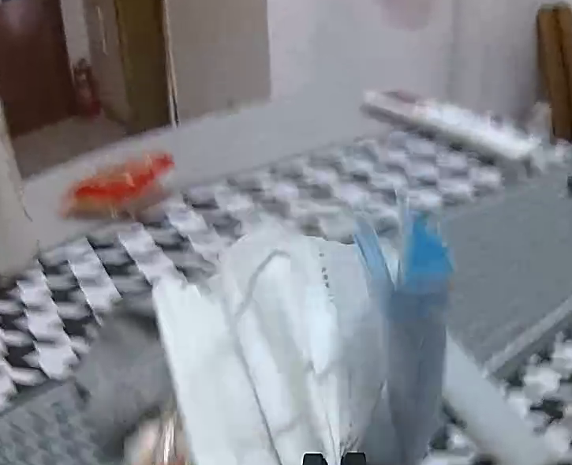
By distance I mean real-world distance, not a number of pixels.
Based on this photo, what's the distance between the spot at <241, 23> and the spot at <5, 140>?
About 128.7 cm.

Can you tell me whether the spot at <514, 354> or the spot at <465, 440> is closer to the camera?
The spot at <465, 440> is nearer the lens.

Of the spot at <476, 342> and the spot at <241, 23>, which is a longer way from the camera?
My answer is the spot at <241, 23>.

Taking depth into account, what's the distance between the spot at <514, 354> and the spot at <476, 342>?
My estimate is 1.9 cm.

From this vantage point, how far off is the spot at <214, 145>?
Close to 43.6 cm.

